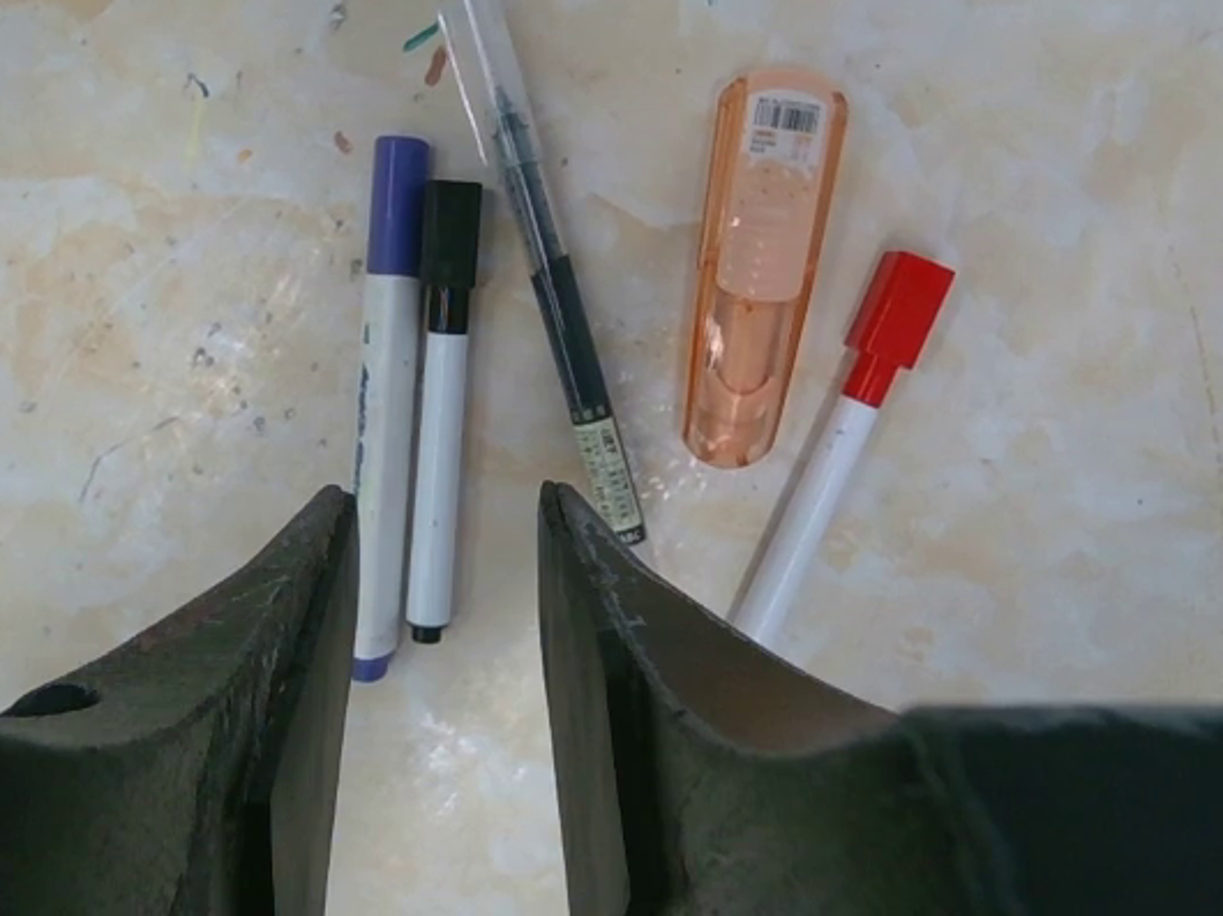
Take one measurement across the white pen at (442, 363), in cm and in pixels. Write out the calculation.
True span ≈ 10.4 cm
Opposite edges: (426, 643), (453, 182)
Apparent span = √((453 - 426)² + (643 - 182)²) = 462 px
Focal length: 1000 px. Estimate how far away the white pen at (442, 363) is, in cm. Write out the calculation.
Distance = focal length × true span / apparent span = 1000 × 10.4 / 462 = 22.5 cm
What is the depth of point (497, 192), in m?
0.227
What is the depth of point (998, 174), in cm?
22.3
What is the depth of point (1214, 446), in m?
0.227
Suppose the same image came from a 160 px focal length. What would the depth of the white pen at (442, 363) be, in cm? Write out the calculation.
Distance = focal length × true span / apparent span = 160 × 10.4 / 462 = 3.6 cm
